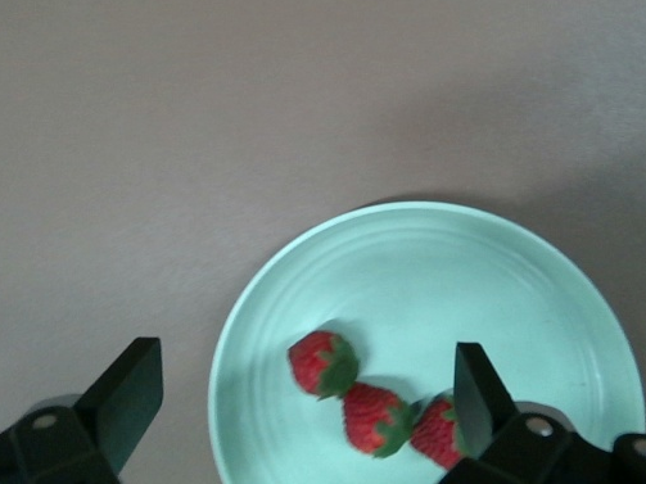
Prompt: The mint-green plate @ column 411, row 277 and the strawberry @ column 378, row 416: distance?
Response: 6.6 centimetres

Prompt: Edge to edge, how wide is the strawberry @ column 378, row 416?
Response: 3.2 centimetres

